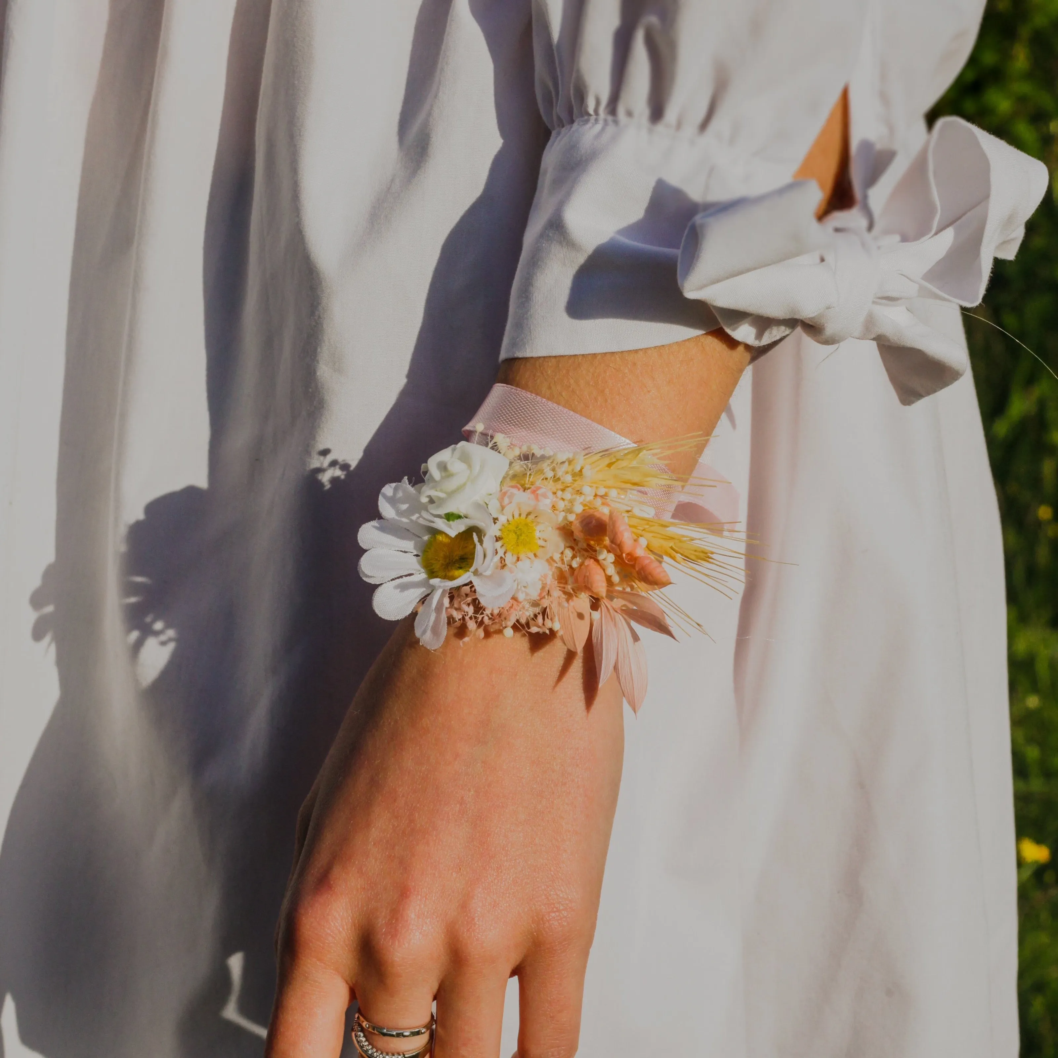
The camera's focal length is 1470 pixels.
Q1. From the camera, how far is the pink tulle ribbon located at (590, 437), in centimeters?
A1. 38.7 cm

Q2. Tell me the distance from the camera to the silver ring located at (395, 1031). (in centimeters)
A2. 37.3 cm

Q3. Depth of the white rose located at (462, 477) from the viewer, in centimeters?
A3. 38.3 cm

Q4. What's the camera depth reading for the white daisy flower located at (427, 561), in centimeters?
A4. 39.4 cm

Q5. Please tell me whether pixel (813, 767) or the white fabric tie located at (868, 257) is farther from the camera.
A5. Pixel (813, 767)

